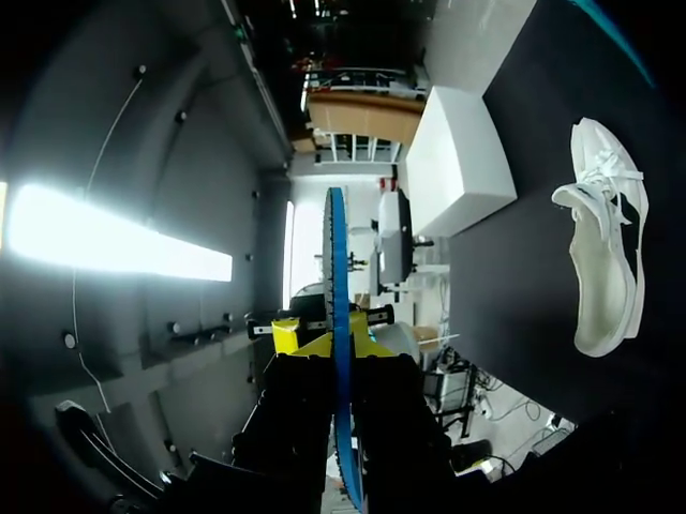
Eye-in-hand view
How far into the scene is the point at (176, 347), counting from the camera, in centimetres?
About 203.3 cm.
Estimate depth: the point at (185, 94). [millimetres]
About 1669 mm.
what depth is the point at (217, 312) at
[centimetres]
About 326.0 cm.
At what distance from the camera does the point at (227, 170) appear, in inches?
About 131.2 in.
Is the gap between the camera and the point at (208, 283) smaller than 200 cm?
No.
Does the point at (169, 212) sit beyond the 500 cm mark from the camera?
No.
